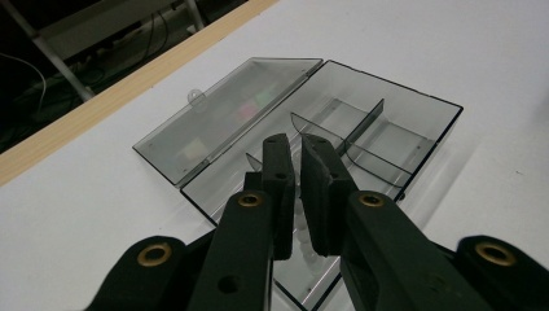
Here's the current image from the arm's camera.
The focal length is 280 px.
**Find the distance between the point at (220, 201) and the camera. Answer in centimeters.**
I'd say 24.2 cm.

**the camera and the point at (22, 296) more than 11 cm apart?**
Yes

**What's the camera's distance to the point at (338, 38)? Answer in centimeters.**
Around 36.5 cm.

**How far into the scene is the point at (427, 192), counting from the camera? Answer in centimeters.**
It's roughly 21.5 cm from the lens.

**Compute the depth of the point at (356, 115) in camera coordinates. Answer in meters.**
Roughly 0.275 m.

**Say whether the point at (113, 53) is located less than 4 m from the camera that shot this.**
Yes

